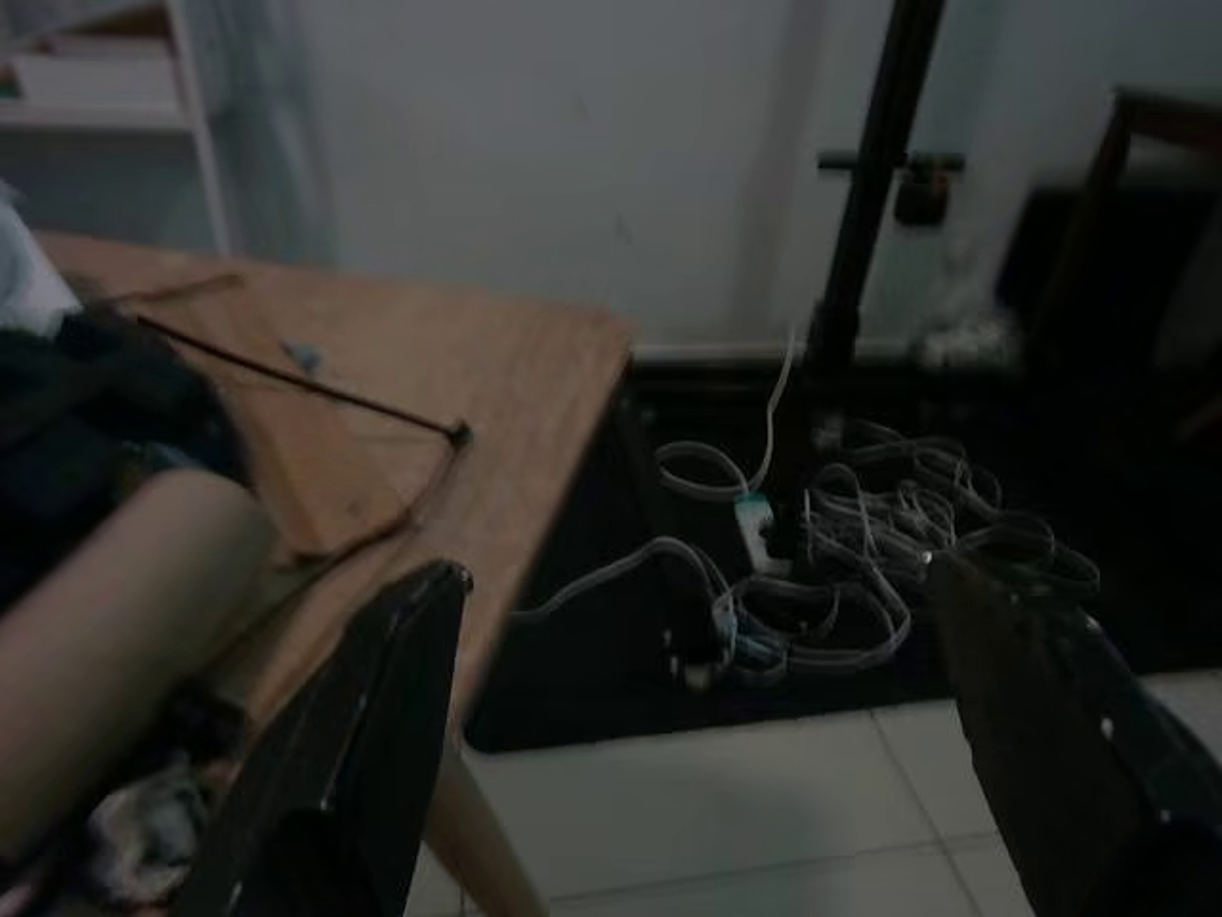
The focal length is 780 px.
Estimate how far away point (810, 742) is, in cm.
100.1
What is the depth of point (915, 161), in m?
1.277
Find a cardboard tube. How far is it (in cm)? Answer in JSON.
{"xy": [125, 619], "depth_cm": 19.2}
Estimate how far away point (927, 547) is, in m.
1.296
